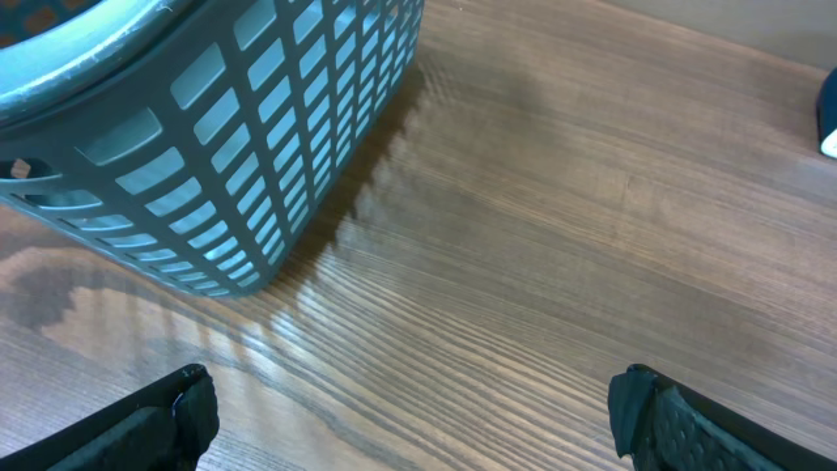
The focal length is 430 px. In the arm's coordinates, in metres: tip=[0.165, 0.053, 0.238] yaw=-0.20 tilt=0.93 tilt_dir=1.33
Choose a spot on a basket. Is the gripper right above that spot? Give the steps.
Basket: pixel (178, 143)
Going straight down, the gripper lands at: (397, 433)
Offset right in the image ≈ -0.094 m
Offset up in the image ≈ 0.094 m
Image right, in the arm's axes = (cos(yaw), sin(yaw)) = (cos(-0.20), sin(-0.20)) = (0.980, -0.199)
Image up, in the arm's axes = (-sin(yaw), cos(yaw)) = (0.199, 0.980)
Move = offset right × image right + offset up × image up = -0.094 × (0.980, -0.199) + 0.094 × (0.199, 0.980) = (-0.073, 0.111) m
Target = tip + move = (0.165, 0.053) + (-0.073, 0.111) = (0.092, 0.164) m
Distance to move = √((-0.073)² + 0.111²) = 0.133 m
Lined up (within 0.02 m)? 0.133 ≥ 0.02, so no
